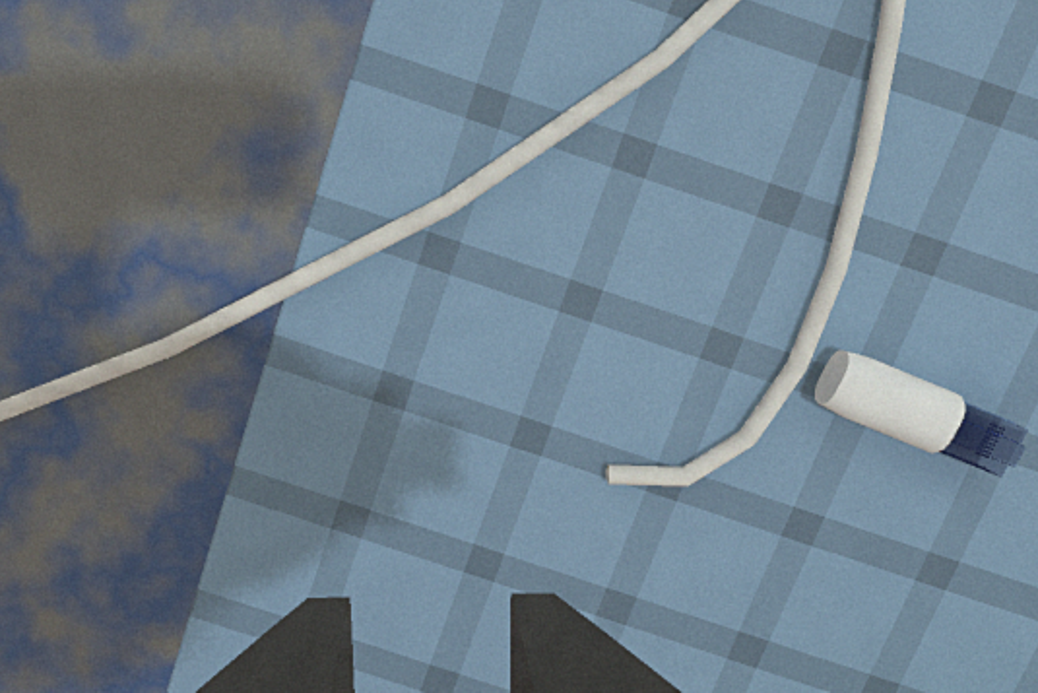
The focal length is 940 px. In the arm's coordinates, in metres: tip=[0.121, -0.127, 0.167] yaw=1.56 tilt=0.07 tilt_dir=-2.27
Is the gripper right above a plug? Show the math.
Plug: at (918, 412)
Where the gripper would land: (453, 410)
Offset right in the picture: about 0.099 m
Offset up in the picture: about 0.002 m
Picture right, in the arm's axes = (cos(yaw), sin(yaw)) = (cos(1.56), sin(1.56)) = (0.011, 1.000)
Picture up, in the arm's axes = (-sin(yaw), cos(yaw)) = (-1.000, 0.011)
Move = offset right * picture right + offset up * picture up = 0.099 * (0.011, 1.000) + 0.002 * (-1.000, 0.011) = (-0.001, 0.099) m
Target = tip + move = (0.121, -0.127) + (-0.001, 0.099) = (0.120, -0.028) m
Length of the move = sqrt((-0.001)^2 + 0.099^2) = 0.099 m
Lined up (within 0.02 m)? 0.099 >= 0.02, so no
